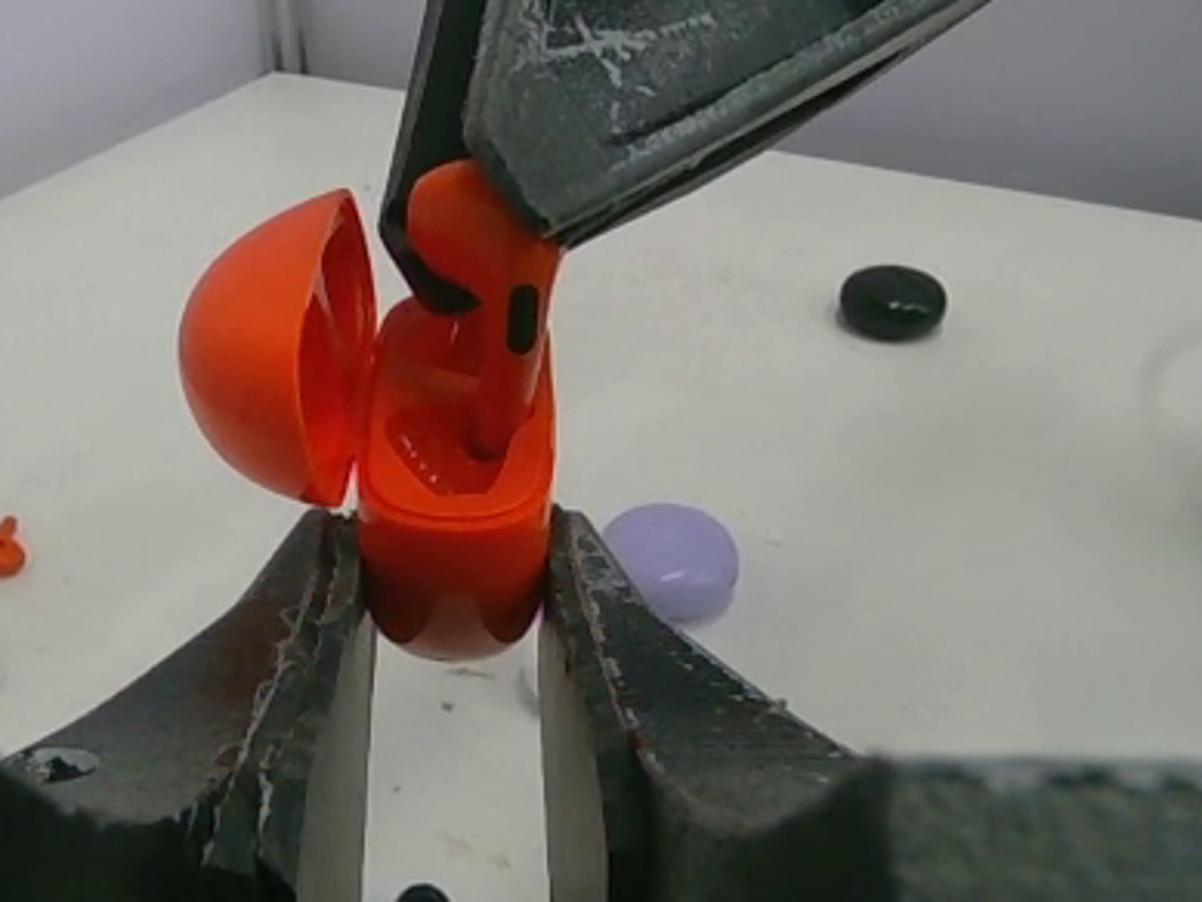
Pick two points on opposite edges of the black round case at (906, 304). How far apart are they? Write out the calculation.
Real size ≈ 4.9 cm
Edges: (838, 304), (947, 304)
Apparent size = 947 − 838 = 109 px
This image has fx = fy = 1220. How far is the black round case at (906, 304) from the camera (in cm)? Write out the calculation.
Depth = focal length × real size ÷ apparent size = 1220 × 4.9 ÷ 109 = 54.8 cm
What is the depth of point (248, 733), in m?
0.081
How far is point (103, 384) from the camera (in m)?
0.566
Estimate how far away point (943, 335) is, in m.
0.571
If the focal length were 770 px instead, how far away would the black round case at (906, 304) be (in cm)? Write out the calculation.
Depth = focal length × real size ÷ apparent size = 770 × 4.9 ÷ 109 = 34.6 cm
